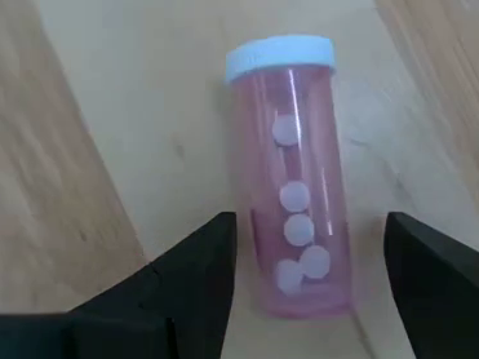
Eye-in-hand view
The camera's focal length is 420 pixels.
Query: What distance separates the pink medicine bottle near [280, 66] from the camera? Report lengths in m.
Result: About 0.097 meters.
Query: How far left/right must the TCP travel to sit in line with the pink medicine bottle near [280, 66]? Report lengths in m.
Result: Left by 0.009 meters.
